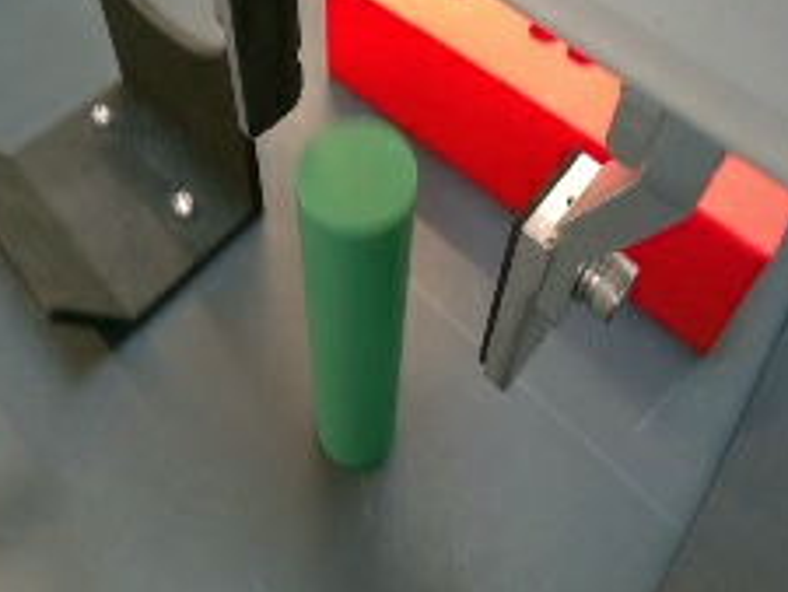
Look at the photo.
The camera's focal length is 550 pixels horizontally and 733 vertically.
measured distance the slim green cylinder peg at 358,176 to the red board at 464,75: 139 millimetres
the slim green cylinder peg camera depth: 143 millimetres
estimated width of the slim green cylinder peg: 28 millimetres
